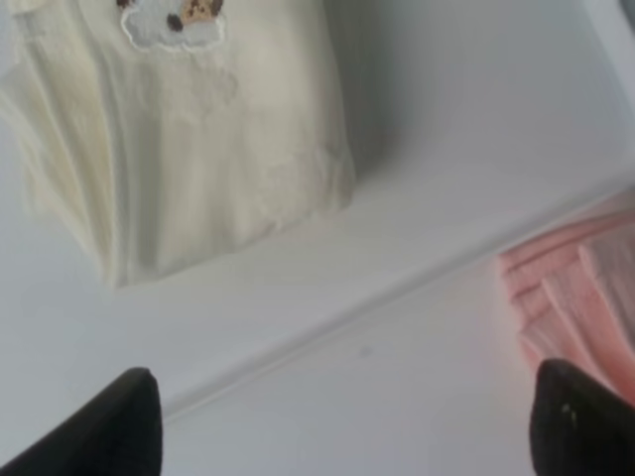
### What's the camera's distance to the point at (176, 381)? Answer in a sentence.
The camera sees the point at (176, 381) at a depth of 11.0 in.

### Looking at this photo, is the point at (446, 420) farther from the camera than the point at (228, 66)?
yes

### I'd like to know the distance between the point at (446, 420) and the point at (305, 237). Answer in a sentence.
In the real scene, the point at (446, 420) and the point at (305, 237) are separated by 4.3 in, point to point.

### depth from camera for the point at (17, 423)
Answer in a sentence.
The point at (17, 423) sits 10.9 in from the camera.

